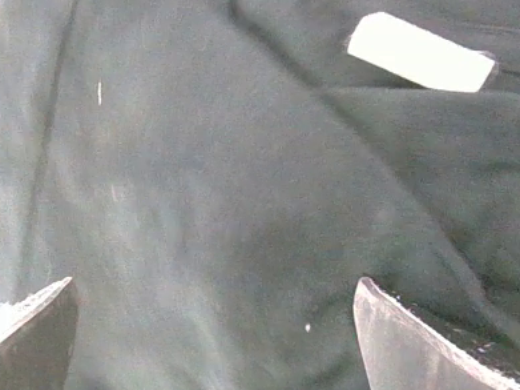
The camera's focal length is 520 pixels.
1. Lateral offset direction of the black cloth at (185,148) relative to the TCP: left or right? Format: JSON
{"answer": "left"}
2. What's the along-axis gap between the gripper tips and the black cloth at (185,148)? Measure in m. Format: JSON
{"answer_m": 0.052}
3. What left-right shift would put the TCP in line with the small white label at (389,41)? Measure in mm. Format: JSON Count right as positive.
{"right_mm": 47}
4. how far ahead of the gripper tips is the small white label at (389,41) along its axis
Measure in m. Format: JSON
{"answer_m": 0.046}
